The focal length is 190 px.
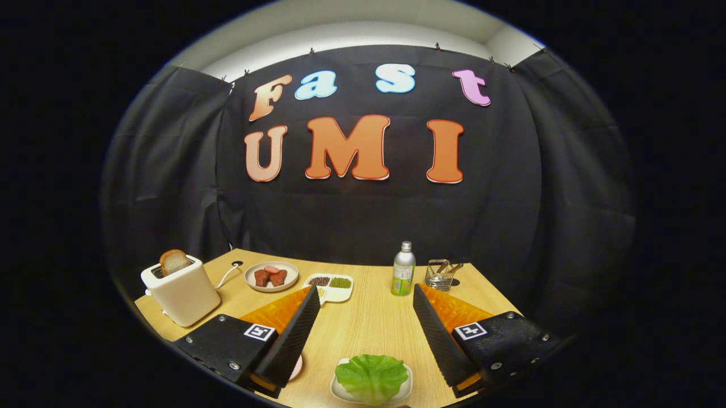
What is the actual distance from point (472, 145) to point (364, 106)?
1.674ft

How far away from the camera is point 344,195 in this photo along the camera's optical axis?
78.3cm

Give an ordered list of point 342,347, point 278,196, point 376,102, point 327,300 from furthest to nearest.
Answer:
point 278,196, point 376,102, point 327,300, point 342,347

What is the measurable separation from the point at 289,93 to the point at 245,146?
0.431 m

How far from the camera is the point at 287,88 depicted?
0.743 m

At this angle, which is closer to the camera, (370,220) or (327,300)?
(327,300)

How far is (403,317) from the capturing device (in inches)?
15.07

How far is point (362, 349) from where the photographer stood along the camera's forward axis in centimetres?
27.6

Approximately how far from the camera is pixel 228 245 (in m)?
0.986

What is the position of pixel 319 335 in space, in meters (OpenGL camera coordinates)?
(-0.111, -0.317, -0.316)

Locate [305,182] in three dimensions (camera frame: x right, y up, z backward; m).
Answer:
(-0.286, 0.153, -0.807)

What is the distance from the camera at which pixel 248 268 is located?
550 mm

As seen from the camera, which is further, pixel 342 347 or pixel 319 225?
pixel 319 225

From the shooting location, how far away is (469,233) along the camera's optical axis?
2.388 feet

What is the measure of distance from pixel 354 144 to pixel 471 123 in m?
0.542

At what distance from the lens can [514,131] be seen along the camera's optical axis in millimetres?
614

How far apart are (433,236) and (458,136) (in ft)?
1.657
